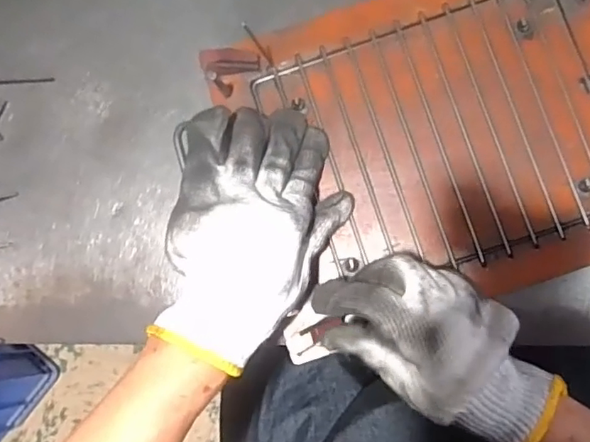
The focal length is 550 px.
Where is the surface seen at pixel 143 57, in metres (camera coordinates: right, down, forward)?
(-0.120, -0.132, 0.462)

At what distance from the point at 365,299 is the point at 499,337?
3.31 inches

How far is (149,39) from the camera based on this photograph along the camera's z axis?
466 mm

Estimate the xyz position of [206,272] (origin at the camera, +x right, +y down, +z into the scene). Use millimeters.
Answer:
(-53, 32, 349)

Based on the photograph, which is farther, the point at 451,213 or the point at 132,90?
the point at 132,90

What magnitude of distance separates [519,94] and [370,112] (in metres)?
0.112

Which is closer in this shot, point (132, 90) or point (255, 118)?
point (255, 118)

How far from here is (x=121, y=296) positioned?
1.452ft

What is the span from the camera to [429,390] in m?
0.309

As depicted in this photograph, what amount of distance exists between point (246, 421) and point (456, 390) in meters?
0.283

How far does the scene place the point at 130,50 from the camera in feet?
1.529

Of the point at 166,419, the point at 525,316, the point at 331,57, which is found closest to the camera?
the point at 166,419

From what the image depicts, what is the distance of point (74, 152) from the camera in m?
0.463

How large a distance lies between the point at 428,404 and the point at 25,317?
0.320m

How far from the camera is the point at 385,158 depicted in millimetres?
404

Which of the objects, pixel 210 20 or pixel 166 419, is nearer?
pixel 166 419

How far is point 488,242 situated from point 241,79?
0.225 meters

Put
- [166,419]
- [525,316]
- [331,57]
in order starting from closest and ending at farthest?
[166,419], [525,316], [331,57]

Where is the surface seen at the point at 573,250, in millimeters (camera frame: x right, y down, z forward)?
(201, 21, 371)

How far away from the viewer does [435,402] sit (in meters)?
0.309

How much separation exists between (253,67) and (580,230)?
27.4 cm

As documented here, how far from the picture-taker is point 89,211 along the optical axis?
1.488ft

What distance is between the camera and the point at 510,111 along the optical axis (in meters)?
0.389
